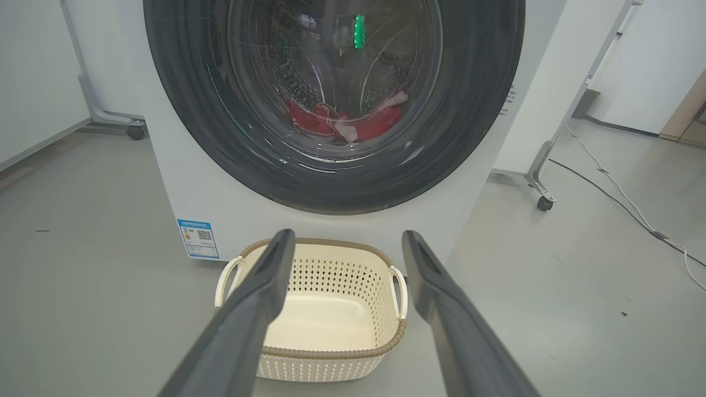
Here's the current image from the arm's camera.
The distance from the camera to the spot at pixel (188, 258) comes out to 0.553 metres.
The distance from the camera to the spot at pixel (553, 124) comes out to 0.926 metres.
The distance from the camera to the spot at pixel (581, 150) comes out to 1.567 metres.
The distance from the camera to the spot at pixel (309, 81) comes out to 0.410 metres.
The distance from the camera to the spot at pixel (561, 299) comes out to 0.618 metres.
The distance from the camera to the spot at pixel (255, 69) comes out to 0.368 metres.
